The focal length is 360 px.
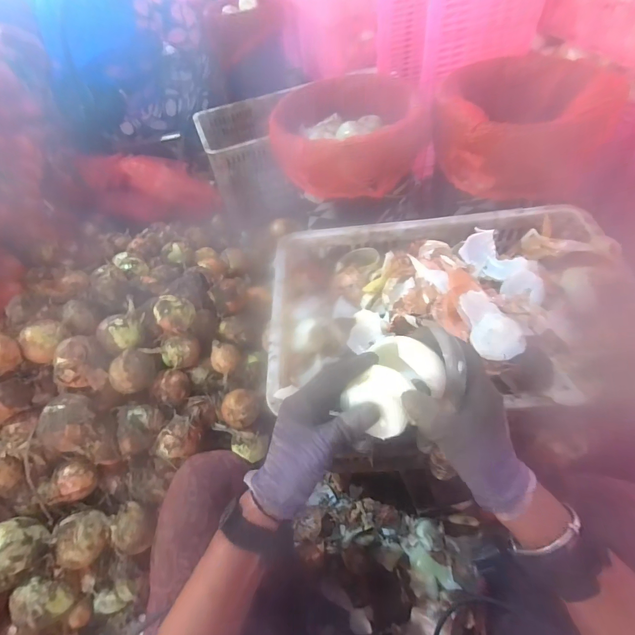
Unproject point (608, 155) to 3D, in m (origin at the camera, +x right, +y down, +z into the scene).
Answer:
(0.739, -0.412, 0.902)

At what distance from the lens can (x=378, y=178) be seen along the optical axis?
0.672 metres

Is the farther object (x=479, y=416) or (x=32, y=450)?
(x=32, y=450)

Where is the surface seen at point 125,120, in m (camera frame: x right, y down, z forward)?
(-0.717, -0.738, 1.329)

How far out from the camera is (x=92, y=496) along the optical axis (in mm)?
690

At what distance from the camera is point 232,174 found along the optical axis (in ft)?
3.950

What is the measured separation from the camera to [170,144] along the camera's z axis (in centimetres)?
145.7

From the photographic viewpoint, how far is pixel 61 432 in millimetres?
611

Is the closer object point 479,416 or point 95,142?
point 479,416

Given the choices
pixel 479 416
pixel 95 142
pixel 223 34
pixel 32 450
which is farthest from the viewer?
pixel 223 34

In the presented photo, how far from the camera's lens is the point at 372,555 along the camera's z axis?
0.668 meters

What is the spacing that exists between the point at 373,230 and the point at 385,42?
0.956 m

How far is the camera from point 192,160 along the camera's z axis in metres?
1.575

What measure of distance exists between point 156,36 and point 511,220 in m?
1.417

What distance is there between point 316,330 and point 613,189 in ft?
3.025

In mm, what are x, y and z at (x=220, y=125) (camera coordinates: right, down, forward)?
(-383, -758, 1404)

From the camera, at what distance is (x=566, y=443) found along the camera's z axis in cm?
47.4

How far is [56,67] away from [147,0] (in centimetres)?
39.3

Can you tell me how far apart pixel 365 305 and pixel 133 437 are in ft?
1.591

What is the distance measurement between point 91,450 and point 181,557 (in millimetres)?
404

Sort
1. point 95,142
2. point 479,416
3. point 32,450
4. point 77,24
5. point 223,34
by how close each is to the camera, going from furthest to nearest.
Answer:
1. point 223,34
2. point 95,142
3. point 77,24
4. point 32,450
5. point 479,416

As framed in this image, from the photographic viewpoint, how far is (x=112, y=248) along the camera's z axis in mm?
1139
